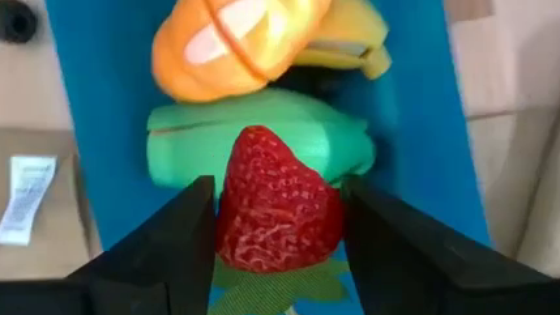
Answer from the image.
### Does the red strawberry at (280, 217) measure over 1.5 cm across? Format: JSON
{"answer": true}

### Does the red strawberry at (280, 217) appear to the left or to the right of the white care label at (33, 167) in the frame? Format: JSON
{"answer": "right"}

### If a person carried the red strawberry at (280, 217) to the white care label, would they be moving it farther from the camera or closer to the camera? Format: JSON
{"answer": "farther"}

